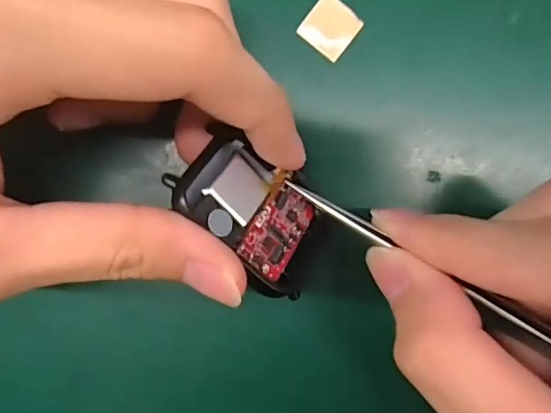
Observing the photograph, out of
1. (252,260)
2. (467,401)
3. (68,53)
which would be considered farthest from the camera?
(252,260)

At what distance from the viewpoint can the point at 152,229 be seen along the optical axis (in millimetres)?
115

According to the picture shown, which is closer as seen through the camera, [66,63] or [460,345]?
[66,63]

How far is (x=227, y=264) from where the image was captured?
0.391 ft

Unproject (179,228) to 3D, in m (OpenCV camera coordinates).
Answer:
(-0.023, 0.005, 0.115)

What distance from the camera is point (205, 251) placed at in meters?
0.117

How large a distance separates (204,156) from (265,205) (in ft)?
0.074

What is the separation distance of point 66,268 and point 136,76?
0.160 feet

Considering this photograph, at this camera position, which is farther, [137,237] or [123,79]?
[137,237]

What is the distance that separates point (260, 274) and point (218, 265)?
0.056 feet

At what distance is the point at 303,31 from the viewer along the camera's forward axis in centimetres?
15.1

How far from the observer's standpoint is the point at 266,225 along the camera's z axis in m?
0.138

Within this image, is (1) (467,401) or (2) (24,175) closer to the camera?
(1) (467,401)

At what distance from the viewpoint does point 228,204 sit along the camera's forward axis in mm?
132

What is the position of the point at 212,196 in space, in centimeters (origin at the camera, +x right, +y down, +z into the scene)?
(-1.7, -0.3, 13.0)

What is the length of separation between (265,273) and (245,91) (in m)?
0.050

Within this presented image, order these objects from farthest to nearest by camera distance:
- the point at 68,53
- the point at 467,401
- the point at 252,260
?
the point at 252,260 → the point at 467,401 → the point at 68,53

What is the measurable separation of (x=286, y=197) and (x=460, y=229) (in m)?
0.048

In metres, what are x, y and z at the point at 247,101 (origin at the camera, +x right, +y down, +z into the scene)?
(-0.006, -0.024, 0.111)

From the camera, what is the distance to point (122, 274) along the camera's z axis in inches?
4.67

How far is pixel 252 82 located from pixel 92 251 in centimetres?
5.4

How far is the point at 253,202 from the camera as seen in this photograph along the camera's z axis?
13.7 cm

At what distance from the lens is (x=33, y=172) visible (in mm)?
145
